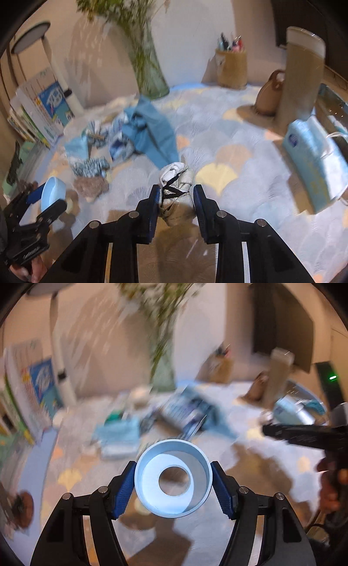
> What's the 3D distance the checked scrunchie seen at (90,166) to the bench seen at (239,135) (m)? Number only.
0.249
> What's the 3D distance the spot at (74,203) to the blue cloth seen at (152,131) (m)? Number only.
0.193
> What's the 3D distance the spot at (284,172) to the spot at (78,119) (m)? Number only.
0.555
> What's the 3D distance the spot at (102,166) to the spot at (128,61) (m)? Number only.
0.350
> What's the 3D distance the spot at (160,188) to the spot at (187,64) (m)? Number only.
0.395
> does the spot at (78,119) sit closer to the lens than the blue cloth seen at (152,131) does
nope
